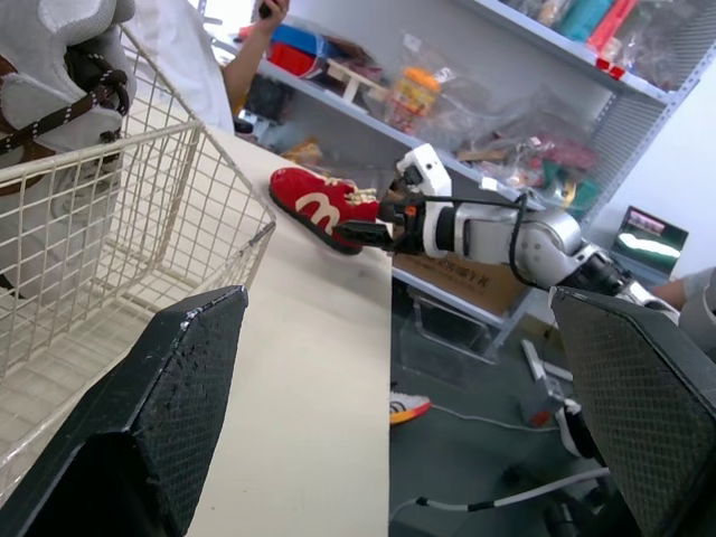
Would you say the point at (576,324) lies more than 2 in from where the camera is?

Yes.

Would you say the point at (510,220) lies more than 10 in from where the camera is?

Yes.

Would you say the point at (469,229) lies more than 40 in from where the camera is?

No.

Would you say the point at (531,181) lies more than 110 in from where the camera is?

No.

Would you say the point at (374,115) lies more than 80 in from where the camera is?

No.

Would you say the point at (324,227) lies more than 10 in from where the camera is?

Yes.

